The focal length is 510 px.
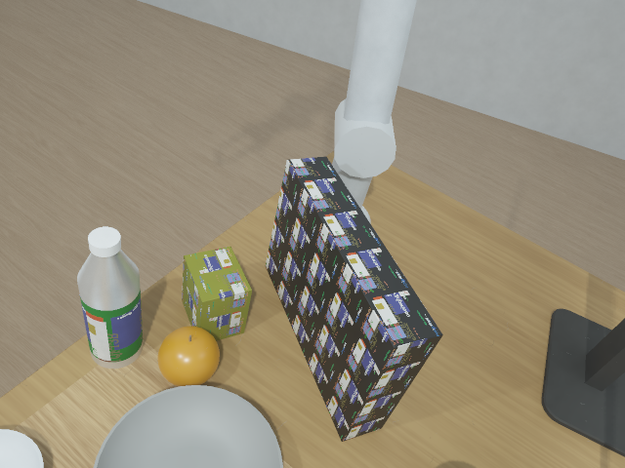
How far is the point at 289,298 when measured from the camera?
70.2 centimetres

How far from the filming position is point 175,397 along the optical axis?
57.2 cm

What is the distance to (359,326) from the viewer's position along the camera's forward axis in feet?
1.717

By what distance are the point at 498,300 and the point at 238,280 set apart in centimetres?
44.7

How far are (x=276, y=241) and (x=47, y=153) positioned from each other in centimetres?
176.5

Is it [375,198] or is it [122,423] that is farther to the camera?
[375,198]

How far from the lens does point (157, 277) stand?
1760 mm

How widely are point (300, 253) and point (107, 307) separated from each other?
23.4 centimetres

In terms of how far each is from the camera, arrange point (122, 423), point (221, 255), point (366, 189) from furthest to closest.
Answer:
point (366, 189), point (221, 255), point (122, 423)

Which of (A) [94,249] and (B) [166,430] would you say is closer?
(A) [94,249]

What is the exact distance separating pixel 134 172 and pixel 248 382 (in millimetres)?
1688

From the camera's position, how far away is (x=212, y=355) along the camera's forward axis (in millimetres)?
592

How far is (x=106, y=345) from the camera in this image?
57.9 centimetres

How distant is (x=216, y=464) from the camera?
55.5 centimetres

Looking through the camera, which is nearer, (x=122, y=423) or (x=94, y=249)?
(x=94, y=249)

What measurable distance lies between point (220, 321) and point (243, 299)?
0.142 feet

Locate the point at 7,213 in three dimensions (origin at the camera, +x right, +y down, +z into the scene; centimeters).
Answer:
(-110.1, -7.6, 183.0)

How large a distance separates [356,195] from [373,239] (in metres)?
0.228

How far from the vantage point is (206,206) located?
2.064m

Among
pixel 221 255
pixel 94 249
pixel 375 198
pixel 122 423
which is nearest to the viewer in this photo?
pixel 94 249

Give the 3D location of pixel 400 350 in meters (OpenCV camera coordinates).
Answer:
(0.083, 0.110, 0.477)

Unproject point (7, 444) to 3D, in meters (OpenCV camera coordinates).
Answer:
(-0.313, 0.216, 0.520)

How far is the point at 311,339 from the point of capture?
25.62 inches
